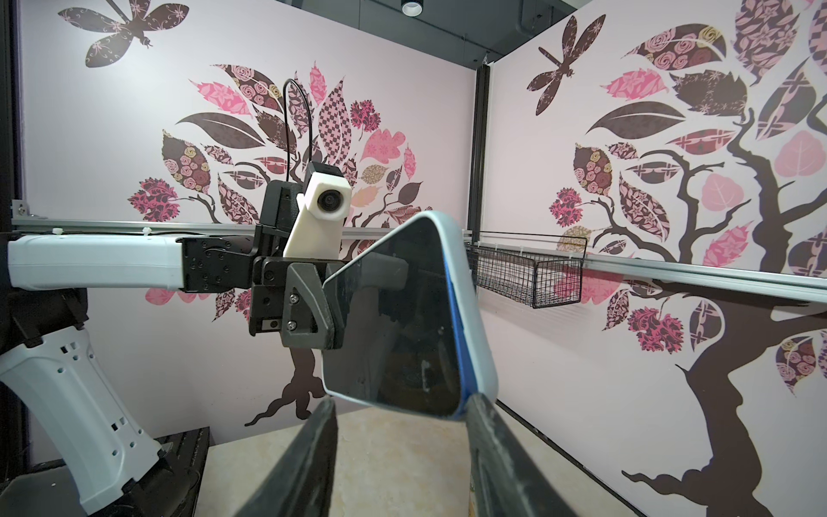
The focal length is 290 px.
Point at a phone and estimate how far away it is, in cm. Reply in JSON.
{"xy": [409, 359], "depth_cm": 11.8}
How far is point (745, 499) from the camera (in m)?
0.44
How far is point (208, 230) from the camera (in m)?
0.62
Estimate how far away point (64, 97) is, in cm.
53.4
